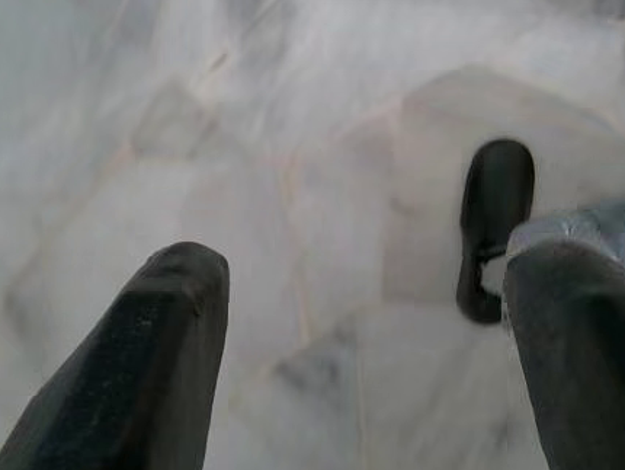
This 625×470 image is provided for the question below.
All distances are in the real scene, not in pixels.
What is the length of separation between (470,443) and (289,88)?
430mm

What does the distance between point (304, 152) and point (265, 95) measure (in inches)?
2.91

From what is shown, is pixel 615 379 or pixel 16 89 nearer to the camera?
pixel 615 379

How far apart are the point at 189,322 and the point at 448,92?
581 millimetres

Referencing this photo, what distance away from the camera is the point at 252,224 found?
644 mm

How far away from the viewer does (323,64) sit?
24.47 inches

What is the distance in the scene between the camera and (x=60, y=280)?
67.6 cm

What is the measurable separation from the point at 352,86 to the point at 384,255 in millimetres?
182

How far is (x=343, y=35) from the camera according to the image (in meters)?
0.616

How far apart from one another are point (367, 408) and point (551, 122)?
361mm

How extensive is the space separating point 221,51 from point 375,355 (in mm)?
368

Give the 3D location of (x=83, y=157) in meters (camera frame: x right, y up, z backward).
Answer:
(-0.256, 0.086, -0.660)

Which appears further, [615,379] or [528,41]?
[528,41]

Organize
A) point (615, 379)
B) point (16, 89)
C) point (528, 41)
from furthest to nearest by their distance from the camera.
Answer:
point (16, 89)
point (528, 41)
point (615, 379)

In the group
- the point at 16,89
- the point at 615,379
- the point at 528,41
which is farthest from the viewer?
the point at 16,89

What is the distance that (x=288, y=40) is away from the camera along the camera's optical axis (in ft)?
2.046

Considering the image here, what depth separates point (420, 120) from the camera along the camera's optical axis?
614 mm

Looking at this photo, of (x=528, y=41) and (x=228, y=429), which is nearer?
(x=528, y=41)

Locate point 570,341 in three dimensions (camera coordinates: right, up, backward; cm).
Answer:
(3.4, -1.4, -7.6)

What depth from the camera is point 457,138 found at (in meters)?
0.612

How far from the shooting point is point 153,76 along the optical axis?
64.4 centimetres

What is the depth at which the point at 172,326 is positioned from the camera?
0.069 metres

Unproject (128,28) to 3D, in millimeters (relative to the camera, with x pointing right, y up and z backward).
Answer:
(-201, 225, -643)
